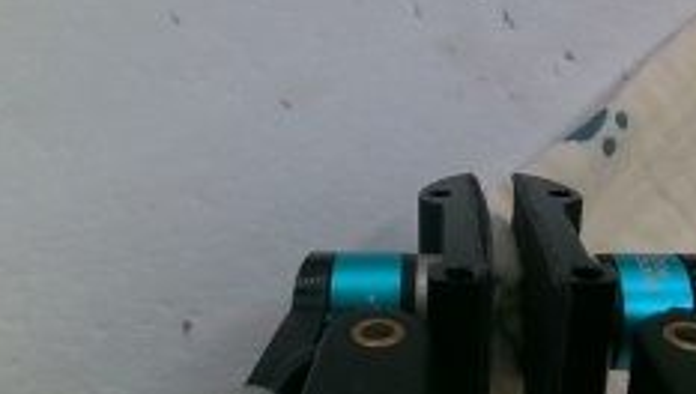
Has the point at 219,144 got more than 3.5 in of space between it and the camera? Write 1 for yes and 0 for no.
=> 1
Depth of the point at 509,61 from the viewer (inches)? No need to be exact.
=> 6
From the viewpoint of this shot, is the point at 416,240 under 10 in away? Write 1 for yes and 0 for no.
=> 1
Tell me how far into the scene the point at 309,31 sits, measured from the camera. Use inches. No need to be exact.
=> 6
What's the length of the vector from the point at 533,79 to the point at 309,31 (inches)? No need to be exact.
=> 2
